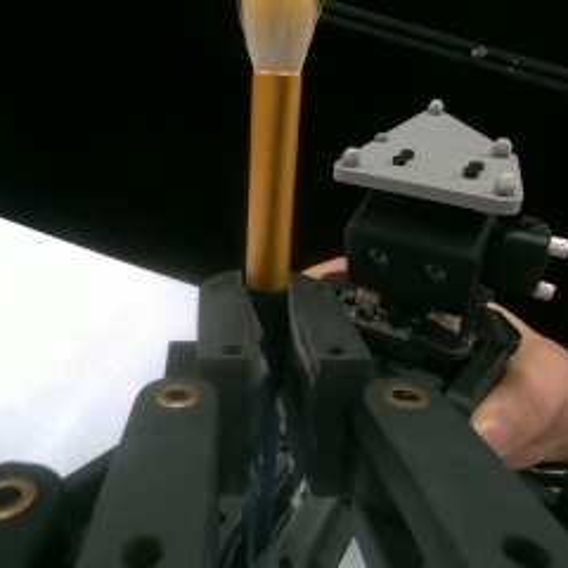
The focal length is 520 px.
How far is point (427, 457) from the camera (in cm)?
6.0
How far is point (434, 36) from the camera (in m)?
0.975
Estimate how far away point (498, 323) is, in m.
0.178
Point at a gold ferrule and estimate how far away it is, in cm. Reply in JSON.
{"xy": [273, 84], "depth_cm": 8.9}
